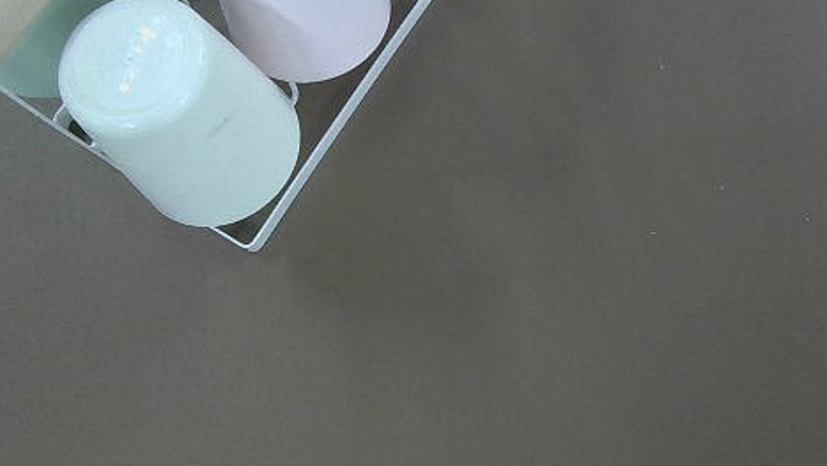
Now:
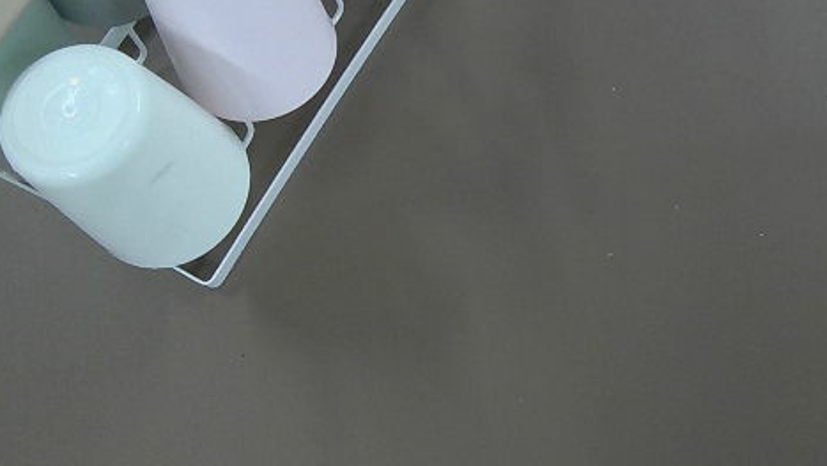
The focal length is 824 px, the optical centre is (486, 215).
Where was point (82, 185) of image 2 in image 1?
[140, 136]
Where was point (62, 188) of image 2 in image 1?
[120, 139]
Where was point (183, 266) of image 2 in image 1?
[224, 228]
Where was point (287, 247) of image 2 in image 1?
[328, 213]
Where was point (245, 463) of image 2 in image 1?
[280, 427]
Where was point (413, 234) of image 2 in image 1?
[455, 205]
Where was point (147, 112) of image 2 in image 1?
[208, 65]
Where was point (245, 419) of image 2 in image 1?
[281, 382]
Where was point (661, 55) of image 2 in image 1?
[711, 34]
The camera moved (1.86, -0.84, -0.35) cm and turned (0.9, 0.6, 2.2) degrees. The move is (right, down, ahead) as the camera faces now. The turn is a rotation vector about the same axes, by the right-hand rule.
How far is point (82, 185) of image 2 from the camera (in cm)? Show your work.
In image 1: (140, 136)
Lens distortion: small
Corrected for the turn = (140, 136) rotated by (-0.9, -0.6, -2.2) degrees = (128, 162)
Parallax in x = 128 - 82 = 46 px
Pixels from centre = 128 - 486 = -358 px
Depth = (focal length * move right - pixels from centre * move ahead) / parallax = (824 * 1.86 - (-358) * (-0.35)) / 46 = (1532.64 - 125.3) / 46 = 1407.34 / 46 = 30.6 cm
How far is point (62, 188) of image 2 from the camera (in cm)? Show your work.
In image 1: (120, 139)
Lens distortion: small
Corrected for the turn = (120, 139) rotated by (-0.9, -0.6, -2.2) degrees = (108, 166)
Parallax in x = 108 - 62 = 46 px
Pixels from centre = 108 - 486 = -378 px
Depth = (focal length * move right - pixels from centre * move ahead) / parallax = (824 * 1.86 - (-378) * (-0.35)) / 46 = (1532.64 - 132.3) / 46 = 1400.34 / 46 = 30.4 cm
